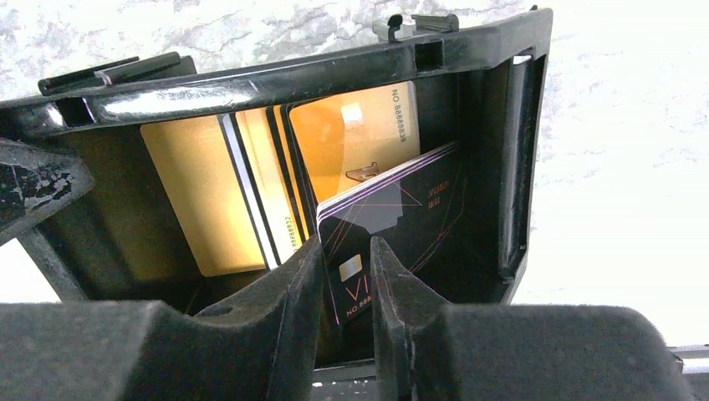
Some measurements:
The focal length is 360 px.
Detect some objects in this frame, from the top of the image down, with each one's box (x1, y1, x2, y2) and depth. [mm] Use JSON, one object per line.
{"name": "black plastic bin", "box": [0, 8, 553, 399], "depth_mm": 159}
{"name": "gold card", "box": [289, 82, 421, 203], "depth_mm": 186}
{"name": "gold card", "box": [140, 116, 264, 277], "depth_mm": 192}

